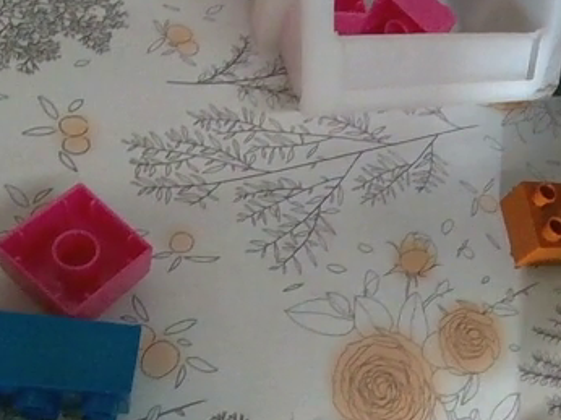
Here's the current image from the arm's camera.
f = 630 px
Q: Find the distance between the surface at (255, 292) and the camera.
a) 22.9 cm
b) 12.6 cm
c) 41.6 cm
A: a
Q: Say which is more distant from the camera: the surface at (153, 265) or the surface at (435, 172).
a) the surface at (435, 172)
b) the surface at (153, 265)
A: a
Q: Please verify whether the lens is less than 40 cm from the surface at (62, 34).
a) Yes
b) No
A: a
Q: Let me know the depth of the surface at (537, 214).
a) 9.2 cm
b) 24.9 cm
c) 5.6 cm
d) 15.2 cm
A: b
